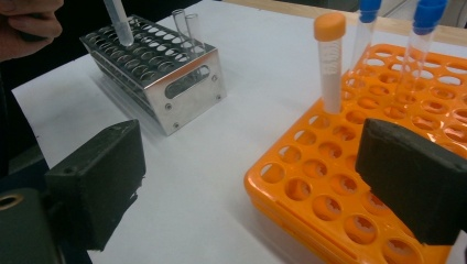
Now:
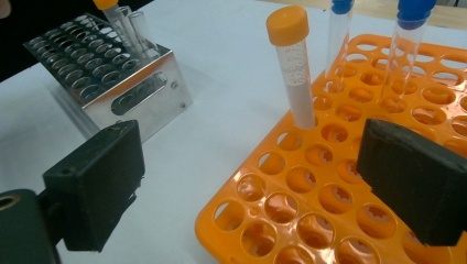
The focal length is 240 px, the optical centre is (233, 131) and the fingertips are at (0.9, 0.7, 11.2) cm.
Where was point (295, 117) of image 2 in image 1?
[326, 103]
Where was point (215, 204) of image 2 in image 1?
[260, 164]
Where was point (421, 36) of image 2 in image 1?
[428, 48]
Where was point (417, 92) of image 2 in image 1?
[426, 90]
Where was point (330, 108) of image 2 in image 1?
[352, 99]
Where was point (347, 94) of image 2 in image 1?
[367, 89]
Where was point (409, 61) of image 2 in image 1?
[419, 66]
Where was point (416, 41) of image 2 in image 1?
[425, 51]
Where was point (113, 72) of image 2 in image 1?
[168, 62]
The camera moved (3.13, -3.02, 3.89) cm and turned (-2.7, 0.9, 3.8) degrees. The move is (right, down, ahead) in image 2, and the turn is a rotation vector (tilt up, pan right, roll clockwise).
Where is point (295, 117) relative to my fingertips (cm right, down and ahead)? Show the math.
Match in image 1: (326, 103)
Lens distortion: small
Without the rotation = (326, 103) rotated by (2.7, -0.9, -3.8) degrees = (320, 86)
Parallax in y = 86 - 117 = -31 px
Pixels from centre = 86 - 131 = -45 px
Depth = (focal length * move down - pixels from centre * move ahead) / parallax = (240 * (-3.02) - (-45) * 3.89) / (-31) = (-724.8 - (-175.05)) / (-31) = -549.75 / (-31) = 17.7 cm
Right of the camera = (x - centre x) * depth / focal length = (295 - 233) * 17.7 / 240 = 4.6 cm
Down from the camera = (y - centre y) * depth / focal length = (117 - 131) * 17.7 / 240 = -1.0 cm
From the fingertips = (right, down, depth) - fingertips = (4.6, -1.0, 17.7) - (0.9, 0.7, 11.2) = (3.7, -1.7, 6.5) cm
Between the fingers? no
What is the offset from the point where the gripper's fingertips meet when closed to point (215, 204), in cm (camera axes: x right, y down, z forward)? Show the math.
Match in image 1: (260, 164)
Lens distortion: small
Without the rotation = (260, 164) rotated by (2.7, -0.9, -3.8) degrees = (258, 151)
Parallax in y = 151 - 204 = -53 px
Pixels from centre = 151 - 131 = 20 px
Depth = (focal length * move down - pixels from centre * move ahead) / parallax = (240 * (-3.02) - 20 * 3.89) / (-53) = (-724.8 - 77.8) / (-53) = -802.6 / (-53) = 15.1 cm
Right of the camera = (x - centre x) * depth / focal length = (215 - 233) * 15.1 / 240 = -1.1 cm
Down from the camera = (y - centre y) * depth / focal length = (204 - 131) * 15.1 / 240 = 4.6 cm
From the fingertips = (right, down, depth) - fingertips = (-1.1, 4.6, 15.1) - (0.9, 0.7, 11.2) = (-2.0, 3.9, 3.9) cm
Between the fingers? no
